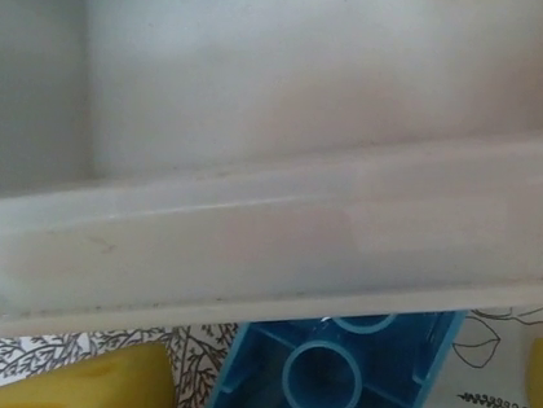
### Give me the range from the camera to the blue lego at pixel (317, 399). Answer in cm. Roughly is fine. Answer in a sentence.
The blue lego at pixel (317, 399) sits 8 centimetres from the camera.

### Checking: how far is the white container at pixel (409, 84) from my camera right now (cm)? Roughly is fine. Answer in a sentence.
From where the picture was taken, the white container at pixel (409, 84) is about 10 centimetres away.

### I'd like to know the vertical offset, gripper frame, from my fingers' line to the white container at pixel (409, 84). Answer in cm. Roughly is fine. Answer in a sentence.
Relative to where the jaws point in the wrist view, the white container at pixel (409, 84) is 4 centimetres up.

### In image terms, is the white container at pixel (409, 84) left of the end effector? (Y/N)
N.

